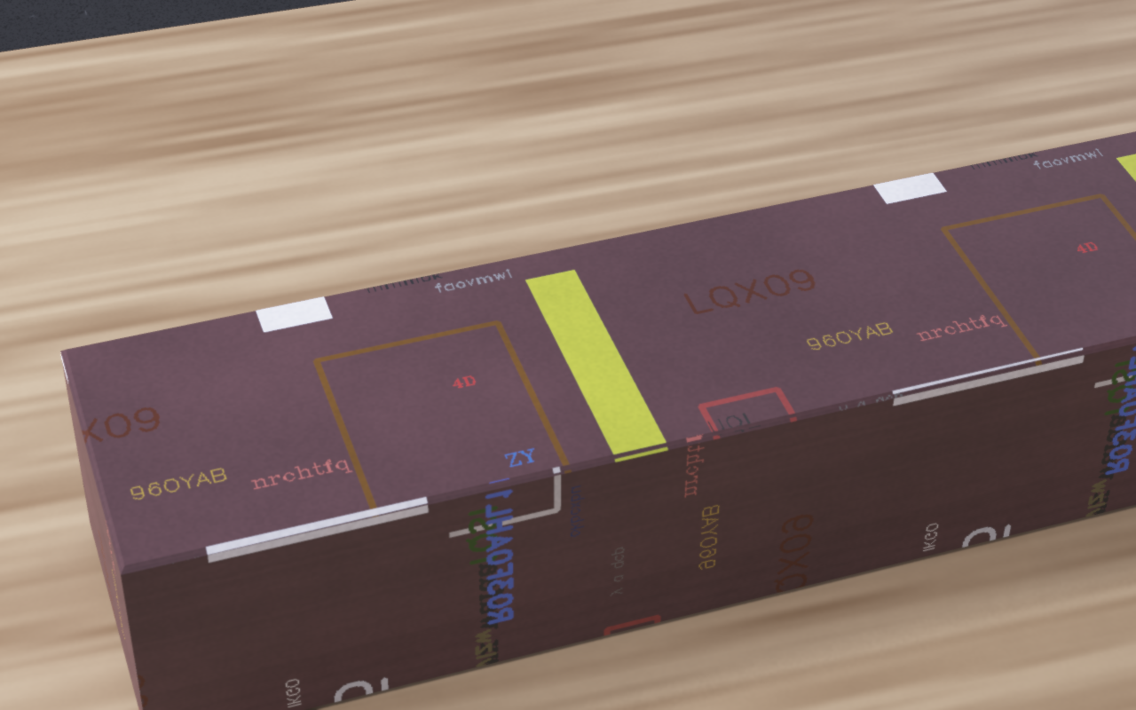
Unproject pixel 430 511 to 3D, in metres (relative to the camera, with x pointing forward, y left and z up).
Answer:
(0.336, 0.019, -0.022)

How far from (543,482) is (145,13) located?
4.298 ft

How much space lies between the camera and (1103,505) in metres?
0.386

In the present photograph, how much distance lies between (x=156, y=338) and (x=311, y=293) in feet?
0.230

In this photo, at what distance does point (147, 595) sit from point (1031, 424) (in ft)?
0.446

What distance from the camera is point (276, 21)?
492mm

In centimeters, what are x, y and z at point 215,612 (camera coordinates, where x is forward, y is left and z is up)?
(33.5, 4.9, -3.6)

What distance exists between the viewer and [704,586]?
36.6 cm

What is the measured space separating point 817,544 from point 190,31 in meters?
0.192

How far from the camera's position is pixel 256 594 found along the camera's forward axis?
33.5cm

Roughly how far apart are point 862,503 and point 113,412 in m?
0.113

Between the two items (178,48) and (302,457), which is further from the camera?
(178,48)

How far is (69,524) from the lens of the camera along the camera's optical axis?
38.3 cm

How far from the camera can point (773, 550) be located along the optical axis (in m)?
0.366

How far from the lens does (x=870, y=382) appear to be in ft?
1.161

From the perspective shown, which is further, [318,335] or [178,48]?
[178,48]

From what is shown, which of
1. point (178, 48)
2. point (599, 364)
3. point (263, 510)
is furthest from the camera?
point (178, 48)

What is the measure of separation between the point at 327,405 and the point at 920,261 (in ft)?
0.316

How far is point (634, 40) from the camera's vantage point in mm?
488

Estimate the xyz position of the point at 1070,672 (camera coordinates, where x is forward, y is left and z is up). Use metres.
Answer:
(0.362, -0.076, -0.048)

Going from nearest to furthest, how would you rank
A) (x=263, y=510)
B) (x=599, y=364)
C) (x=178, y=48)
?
(x=263, y=510) → (x=599, y=364) → (x=178, y=48)

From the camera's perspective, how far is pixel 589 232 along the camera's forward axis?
1.447ft

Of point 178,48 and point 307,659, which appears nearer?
point 307,659
